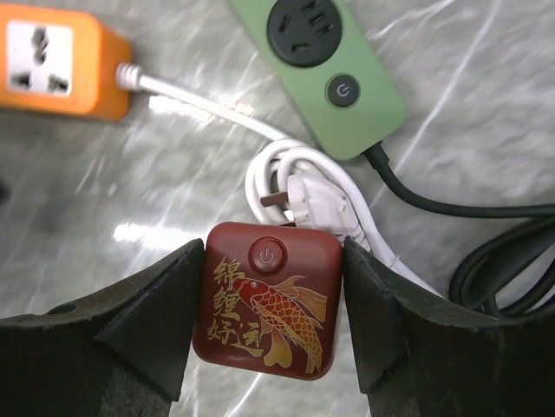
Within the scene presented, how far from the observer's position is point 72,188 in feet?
0.693

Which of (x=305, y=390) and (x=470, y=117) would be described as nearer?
(x=470, y=117)

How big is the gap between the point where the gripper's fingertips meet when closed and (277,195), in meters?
0.049

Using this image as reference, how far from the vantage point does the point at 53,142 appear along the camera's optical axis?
0.208 meters

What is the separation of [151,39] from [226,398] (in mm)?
231

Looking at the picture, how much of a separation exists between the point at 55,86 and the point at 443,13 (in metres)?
0.211

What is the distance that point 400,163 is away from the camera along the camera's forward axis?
0.660 ft

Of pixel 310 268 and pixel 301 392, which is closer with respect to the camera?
pixel 310 268

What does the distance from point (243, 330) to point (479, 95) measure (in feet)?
0.596

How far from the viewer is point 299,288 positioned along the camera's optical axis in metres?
0.127

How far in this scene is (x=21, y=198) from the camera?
0.214 meters

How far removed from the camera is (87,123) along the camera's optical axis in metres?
0.205

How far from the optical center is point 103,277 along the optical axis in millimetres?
219

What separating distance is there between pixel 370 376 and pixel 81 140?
0.206m

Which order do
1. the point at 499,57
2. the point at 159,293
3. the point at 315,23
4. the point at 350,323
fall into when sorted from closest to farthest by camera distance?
the point at 159,293, the point at 350,323, the point at 315,23, the point at 499,57

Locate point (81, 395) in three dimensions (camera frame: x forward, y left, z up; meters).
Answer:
(0.065, 0.039, -0.036)

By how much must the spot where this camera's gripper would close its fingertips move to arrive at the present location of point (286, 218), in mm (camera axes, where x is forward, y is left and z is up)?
(49, -7, 12)

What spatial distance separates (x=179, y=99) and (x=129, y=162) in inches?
1.96

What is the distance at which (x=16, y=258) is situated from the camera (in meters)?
0.219

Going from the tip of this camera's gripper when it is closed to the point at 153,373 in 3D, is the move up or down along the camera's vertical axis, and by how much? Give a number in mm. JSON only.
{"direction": "down", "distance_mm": 27}

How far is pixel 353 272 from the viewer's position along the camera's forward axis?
0.398ft

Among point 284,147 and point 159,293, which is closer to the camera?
point 159,293

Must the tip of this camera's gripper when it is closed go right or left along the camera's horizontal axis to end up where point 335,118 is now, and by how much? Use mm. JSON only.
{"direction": "right", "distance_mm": 33}

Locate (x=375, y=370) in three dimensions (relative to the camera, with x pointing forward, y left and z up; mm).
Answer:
(91, -25, -44)

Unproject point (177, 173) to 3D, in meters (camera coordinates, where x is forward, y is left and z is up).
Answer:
(0.207, 0.065, 0.020)

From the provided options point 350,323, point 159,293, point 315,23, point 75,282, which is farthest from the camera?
point 75,282

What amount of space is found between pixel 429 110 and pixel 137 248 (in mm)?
196
